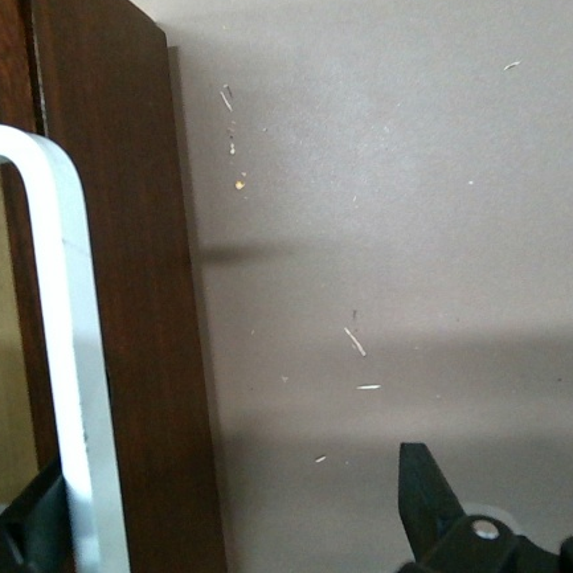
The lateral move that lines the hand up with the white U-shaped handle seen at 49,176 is 5 cm left.
